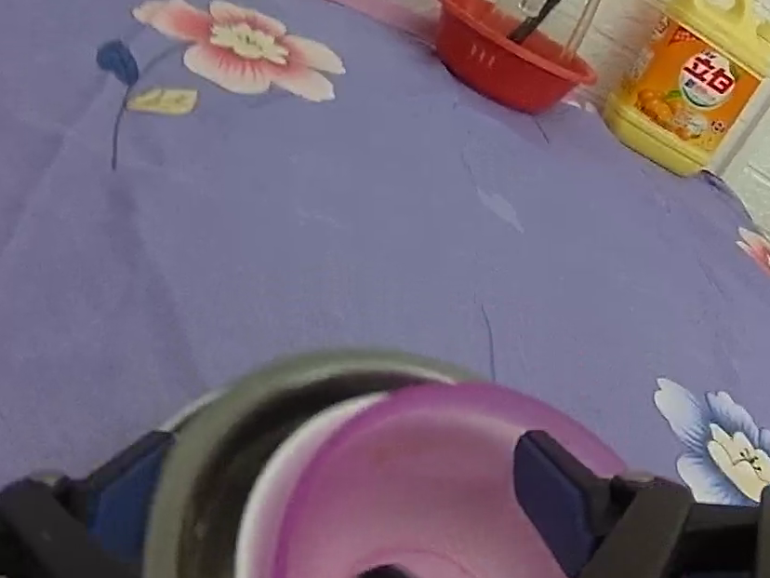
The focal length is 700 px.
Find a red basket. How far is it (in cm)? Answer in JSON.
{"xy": [533, 73], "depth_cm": 61.0}
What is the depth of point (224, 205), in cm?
31.7
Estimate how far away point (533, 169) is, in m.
0.539
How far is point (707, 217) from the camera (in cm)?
69.2
